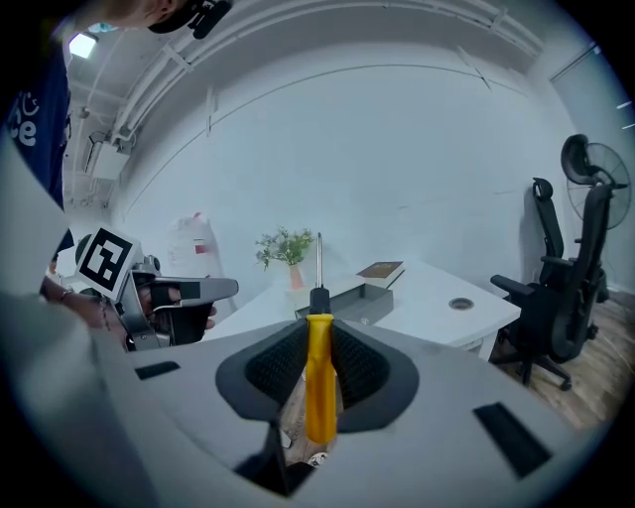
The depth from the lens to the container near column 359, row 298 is 19.2in.
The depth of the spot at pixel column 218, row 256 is 40.7in.
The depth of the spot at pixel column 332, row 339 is 3.9in.
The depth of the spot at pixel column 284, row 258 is 29.9in.
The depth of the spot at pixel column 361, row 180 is 30.7in.
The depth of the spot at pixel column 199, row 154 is 38.8in.
